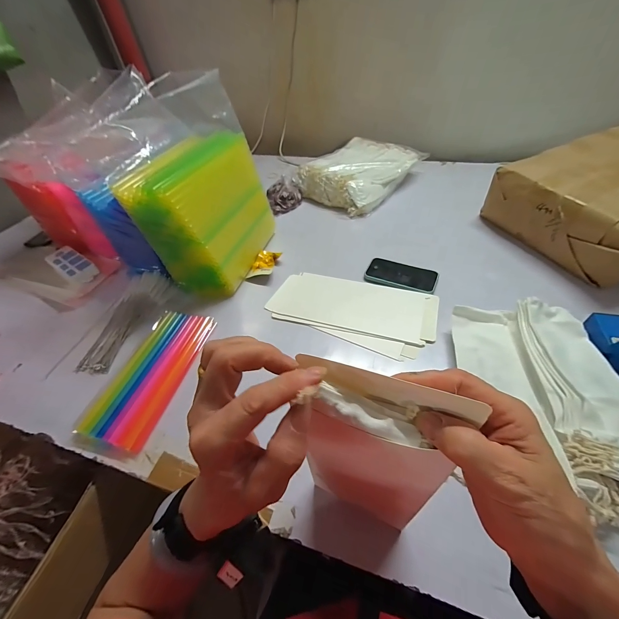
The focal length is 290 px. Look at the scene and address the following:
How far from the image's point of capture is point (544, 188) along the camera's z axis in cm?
62.4

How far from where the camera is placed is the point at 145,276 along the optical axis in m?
0.69

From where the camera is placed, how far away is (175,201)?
20.68 inches

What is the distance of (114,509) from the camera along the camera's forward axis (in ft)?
1.76

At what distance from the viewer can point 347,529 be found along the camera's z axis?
14.84 inches

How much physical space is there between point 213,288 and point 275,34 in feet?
3.22

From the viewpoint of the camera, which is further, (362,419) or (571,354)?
(571,354)

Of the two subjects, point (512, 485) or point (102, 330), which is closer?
point (512, 485)

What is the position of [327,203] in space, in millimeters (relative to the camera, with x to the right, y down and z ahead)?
(57, -336, 915)

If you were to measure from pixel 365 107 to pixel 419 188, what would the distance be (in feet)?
2.10

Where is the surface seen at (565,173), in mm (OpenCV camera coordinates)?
(575, -306, 647)

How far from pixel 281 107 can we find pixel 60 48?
0.84 m

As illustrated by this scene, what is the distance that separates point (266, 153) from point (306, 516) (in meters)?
1.31

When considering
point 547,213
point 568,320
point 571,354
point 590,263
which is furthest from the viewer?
point 547,213

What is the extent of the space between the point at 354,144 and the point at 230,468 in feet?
3.67

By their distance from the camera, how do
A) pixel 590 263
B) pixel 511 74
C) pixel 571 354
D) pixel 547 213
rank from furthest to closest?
1. pixel 511 74
2. pixel 547 213
3. pixel 590 263
4. pixel 571 354

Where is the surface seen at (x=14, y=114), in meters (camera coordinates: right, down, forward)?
(-0.985, -0.651, 0.959)

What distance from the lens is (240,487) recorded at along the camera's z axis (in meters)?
0.17

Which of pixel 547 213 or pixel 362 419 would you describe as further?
pixel 547 213

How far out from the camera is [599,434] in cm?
36.0

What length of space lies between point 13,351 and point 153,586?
0.66m

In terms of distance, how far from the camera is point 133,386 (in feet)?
1.71

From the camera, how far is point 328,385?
190 millimetres
